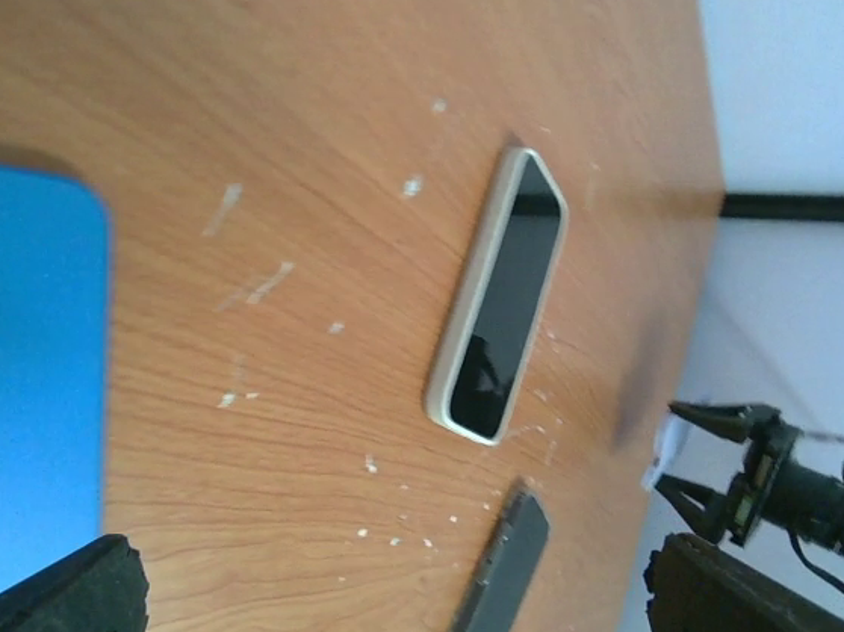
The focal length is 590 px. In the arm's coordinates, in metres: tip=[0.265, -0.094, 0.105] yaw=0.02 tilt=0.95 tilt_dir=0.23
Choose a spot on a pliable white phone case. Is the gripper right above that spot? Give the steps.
Pliable white phone case: pixel (508, 174)
Going straight down, the gripper lands at: (97, 435)
Error right in the picture ≈ 0.218 m
Error up in the picture ≈ 0.068 m
Picture right, in the arm's axes = (cos(yaw), sin(yaw)) = (cos(0.02), sin(0.02)) = (1.000, 0.020)
Picture up, in the arm's axes = (-sin(yaw), cos(yaw)) = (-0.020, 1.000)
Move = error right × picture right + error up × picture up = 0.218 × (1.000, 0.020) + 0.068 × (-0.020, 1.000) = (0.217, 0.072) m
Goal = tip + move = (0.265, -0.094) + (0.217, 0.072) = (0.482, -0.022) m
Length of the move = √(0.217² + 0.072²) = 0.229 m
Lined up (within 0.02 m)? 0.229 ≥ 0.02, so no
